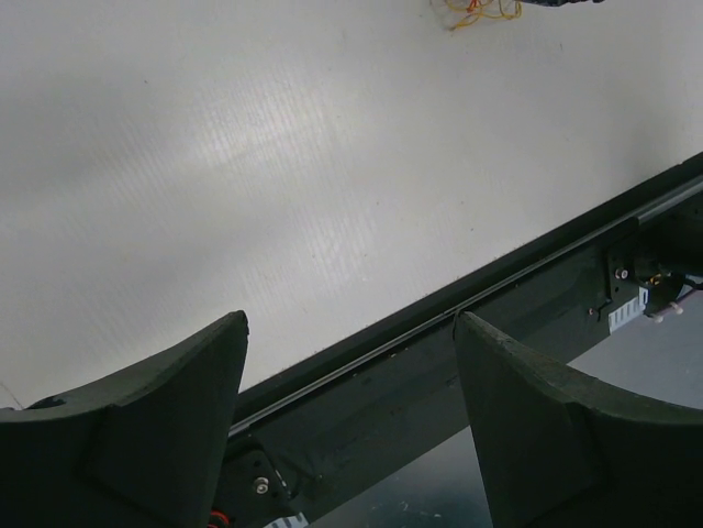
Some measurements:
Point (668, 44) sits 437 mm from the camera.
The straight-line distance between point (681, 321) and point (668, 44) is 351 mm.
From where the picture was taken, point (524, 69) is about 378 mm away.
From the camera's viewpoint, the closer of point (63, 139) and point (514, 135) is point (63, 139).
Of point (66, 152) and point (681, 321), the one in front from the camera's view is point (66, 152).
From the look of it, point (135, 73) is 267 mm from the camera.
